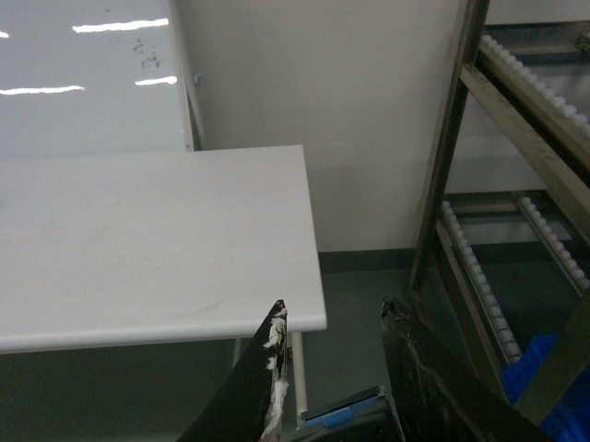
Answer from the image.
Is point (17, 236) nearer the camera than point (433, 388) is? Write 1 for yes and 0 for no. Answer: 0
Compute the depth of point (468, 402) in camera coordinates. (Unit: centimetres) No need to be exact. Answer: The camera is separated from point (468, 402) by 7 centimetres.
So how far away from us is point (407, 363) in this picture (centimetres)? No need to be exact. Answer: The range from the camera to point (407, 363) is 8 centimetres.
From this vantage point, how far off is point (311, 328) (centimetres)? No need to be exact. Answer: From the lens, point (311, 328) is about 45 centimetres away.
